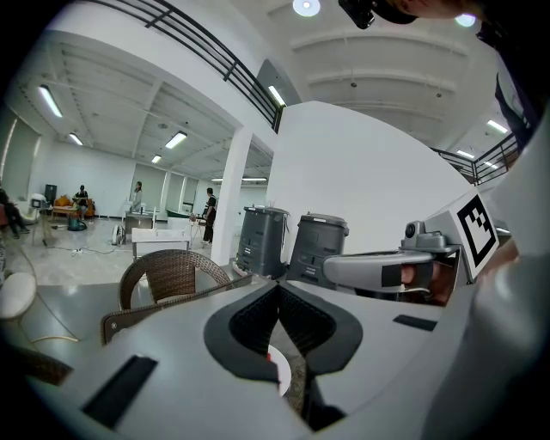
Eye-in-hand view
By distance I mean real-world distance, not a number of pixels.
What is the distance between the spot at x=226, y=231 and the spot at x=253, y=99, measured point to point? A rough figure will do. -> About 257 centimeters apart.
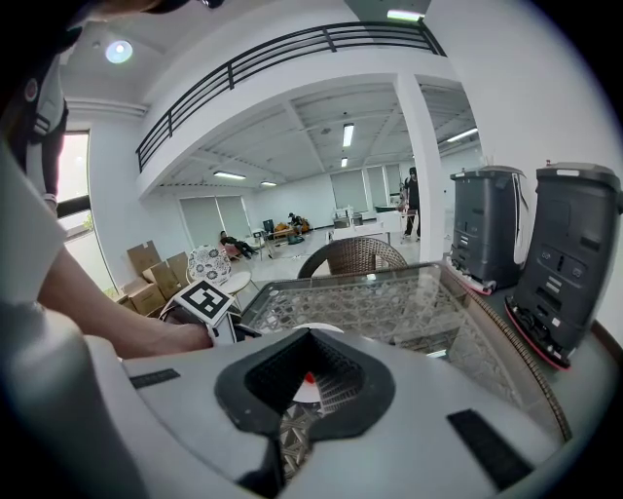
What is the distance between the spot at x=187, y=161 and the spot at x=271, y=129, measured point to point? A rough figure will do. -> About 179 centimeters apart.
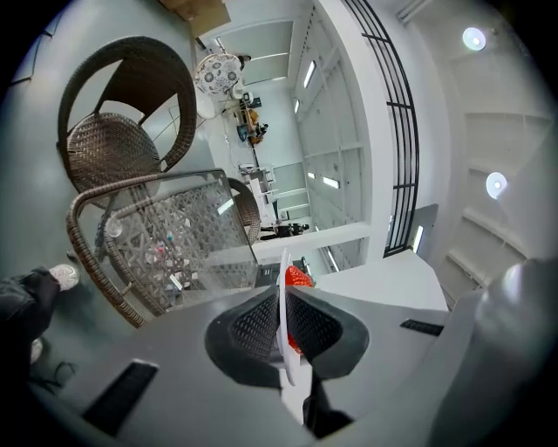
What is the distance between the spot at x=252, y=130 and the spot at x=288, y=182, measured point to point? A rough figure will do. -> About 248 centimeters apart.
